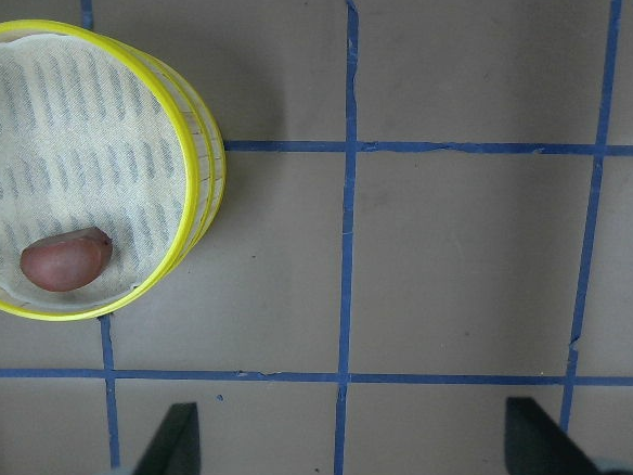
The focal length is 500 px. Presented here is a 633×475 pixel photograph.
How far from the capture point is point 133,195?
0.40 metres

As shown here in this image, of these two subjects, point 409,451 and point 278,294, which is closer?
point 278,294

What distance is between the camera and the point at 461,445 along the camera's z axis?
549mm

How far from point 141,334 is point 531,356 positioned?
0.41 meters

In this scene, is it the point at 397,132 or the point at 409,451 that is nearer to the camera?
the point at 397,132

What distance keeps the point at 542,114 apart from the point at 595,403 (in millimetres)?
310

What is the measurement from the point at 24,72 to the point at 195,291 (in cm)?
24.5

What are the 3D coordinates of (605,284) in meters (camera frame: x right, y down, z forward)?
(0.289, 0.047, 0.507)

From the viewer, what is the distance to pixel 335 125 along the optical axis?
473 millimetres

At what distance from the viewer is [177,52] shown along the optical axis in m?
0.46

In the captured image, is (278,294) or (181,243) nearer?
(181,243)

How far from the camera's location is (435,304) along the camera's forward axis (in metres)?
0.51

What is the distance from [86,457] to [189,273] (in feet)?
0.80

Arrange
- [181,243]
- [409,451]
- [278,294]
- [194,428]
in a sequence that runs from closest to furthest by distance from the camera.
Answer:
1. [194,428]
2. [181,243]
3. [278,294]
4. [409,451]

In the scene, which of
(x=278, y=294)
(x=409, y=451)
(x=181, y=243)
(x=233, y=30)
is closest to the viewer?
(x=181, y=243)

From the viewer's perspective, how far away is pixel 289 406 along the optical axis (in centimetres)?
53.8

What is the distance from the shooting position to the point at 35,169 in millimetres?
392

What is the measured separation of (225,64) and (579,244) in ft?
1.25

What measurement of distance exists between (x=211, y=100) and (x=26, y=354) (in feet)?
1.08

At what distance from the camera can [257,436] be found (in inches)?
21.49

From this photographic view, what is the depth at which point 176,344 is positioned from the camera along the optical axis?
1.713ft

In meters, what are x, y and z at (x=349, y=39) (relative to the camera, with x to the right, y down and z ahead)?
(0.030, -0.180, 0.456)

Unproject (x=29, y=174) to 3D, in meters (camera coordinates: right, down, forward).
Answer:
(-0.226, -0.050, 0.392)
